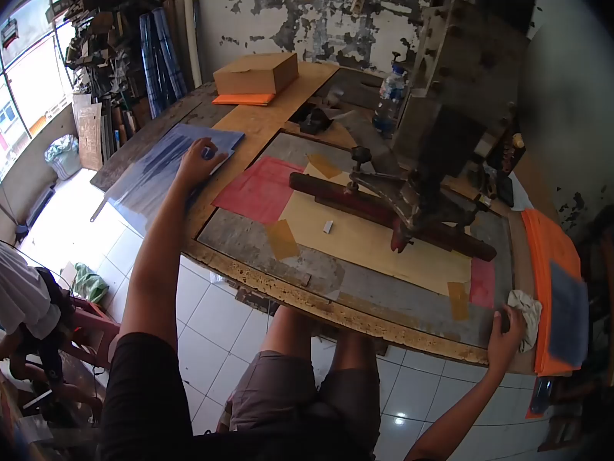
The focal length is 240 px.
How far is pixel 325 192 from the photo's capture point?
48.1cm

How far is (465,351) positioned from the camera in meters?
0.350

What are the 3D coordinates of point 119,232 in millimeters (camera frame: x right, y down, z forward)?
(-1546, 24, 1493)

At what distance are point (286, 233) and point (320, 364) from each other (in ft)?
3.069

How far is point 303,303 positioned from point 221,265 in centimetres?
16.9

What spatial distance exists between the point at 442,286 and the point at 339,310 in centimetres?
22.6

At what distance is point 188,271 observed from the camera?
1.319 metres

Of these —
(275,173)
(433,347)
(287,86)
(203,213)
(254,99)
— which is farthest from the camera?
(287,86)

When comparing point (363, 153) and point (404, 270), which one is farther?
point (404, 270)

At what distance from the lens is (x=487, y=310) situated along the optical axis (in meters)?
0.387

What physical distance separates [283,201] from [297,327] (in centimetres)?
38.7

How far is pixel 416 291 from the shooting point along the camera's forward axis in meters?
0.415

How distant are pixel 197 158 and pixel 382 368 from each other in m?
1.284

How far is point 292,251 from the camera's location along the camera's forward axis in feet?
1.465

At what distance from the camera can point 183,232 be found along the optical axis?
1.417 feet

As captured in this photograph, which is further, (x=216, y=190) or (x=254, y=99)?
(x=254, y=99)

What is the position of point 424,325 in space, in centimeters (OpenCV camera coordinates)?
(22.4, 18.0, 38.1)

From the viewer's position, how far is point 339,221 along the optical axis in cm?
48.4

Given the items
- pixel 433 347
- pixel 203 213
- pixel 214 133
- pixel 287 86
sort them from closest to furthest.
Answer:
pixel 433 347 < pixel 203 213 < pixel 214 133 < pixel 287 86

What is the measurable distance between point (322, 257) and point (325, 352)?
930mm

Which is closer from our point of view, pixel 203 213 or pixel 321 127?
pixel 203 213

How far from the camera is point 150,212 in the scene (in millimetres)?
472

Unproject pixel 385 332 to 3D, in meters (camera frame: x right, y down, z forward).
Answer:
(0.141, 0.181, 0.378)
